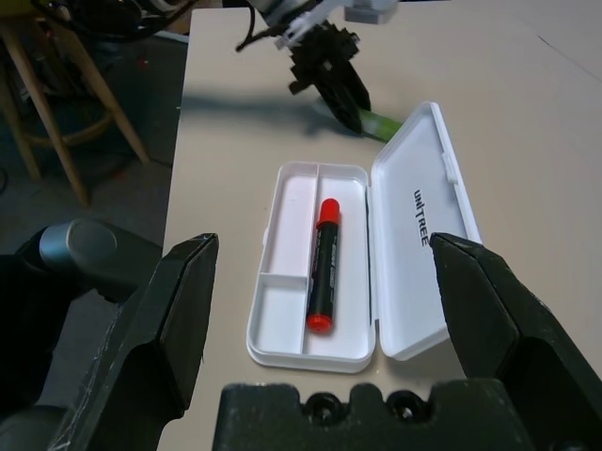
Prompt: Camera-to-point at [580, 19] range (centimeters)? Leave out the unit.
Response: 68.7

Prompt: depth from camera for the point at [473, 350]
(in centimeters) Leave out the unit.
Response: 9.1

Prompt: Tell me the distance from the viewpoint to the point at [330, 205]. (in centimeters) Leave out the unit.
Response: 32.1

Prompt: Checking: how far is the point at [571, 346] from my camera right now (centimeters)? Leave out the unit.
Response: 7.1

